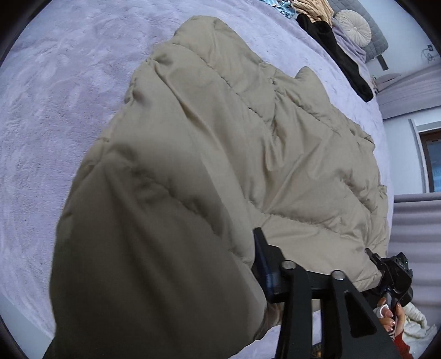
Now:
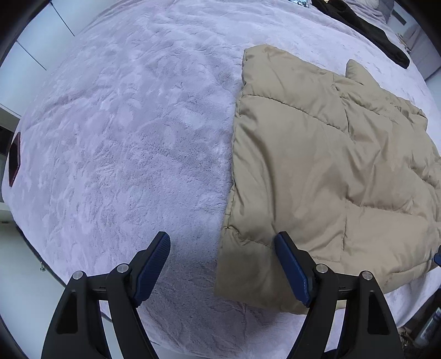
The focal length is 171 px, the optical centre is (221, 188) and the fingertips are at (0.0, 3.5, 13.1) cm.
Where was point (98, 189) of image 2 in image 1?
[1, 144]
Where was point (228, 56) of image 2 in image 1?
[172, 30]
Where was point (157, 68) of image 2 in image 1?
[101, 29]
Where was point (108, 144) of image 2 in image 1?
[24, 97]
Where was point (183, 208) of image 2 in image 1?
[60, 176]
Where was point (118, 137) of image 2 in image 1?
[34, 91]
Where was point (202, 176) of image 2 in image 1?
[85, 143]
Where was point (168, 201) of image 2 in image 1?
[48, 166]
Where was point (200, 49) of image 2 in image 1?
[150, 18]
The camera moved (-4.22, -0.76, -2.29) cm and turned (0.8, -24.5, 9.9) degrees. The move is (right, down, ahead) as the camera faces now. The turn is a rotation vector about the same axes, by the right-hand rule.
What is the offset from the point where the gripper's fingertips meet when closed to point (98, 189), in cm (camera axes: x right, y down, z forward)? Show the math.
Same point in image 1: (1, 144)
Lens distortion: too large to triangulate
Estimated depth ≈ 14.5 cm
Right of the camera ≈ -13.0 cm
Down from the camera ≈ 0.1 cm
From the fingertips = (right, down, depth) − fingertips = (-13.0, 0.1, 14.5) − (0.0, 3.5, 13.1) = (-13.0, -3.4, 1.4) cm
Would closing now pinch that exact spot? no
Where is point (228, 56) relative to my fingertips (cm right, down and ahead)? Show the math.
Same point in image 1: (172, 30)
Lens distortion: too large to triangulate
Estimated depth ≈ 19.1 cm
Right of the camera ≈ 1.0 cm
Down from the camera ≈ -19.0 cm
From the fingertips = (right, down, depth) − fingertips = (1.0, -19.0, 19.1) − (0.0, 3.5, 13.1) = (1.0, -22.5, 6.0) cm
Would closing now pinch that exact spot? no
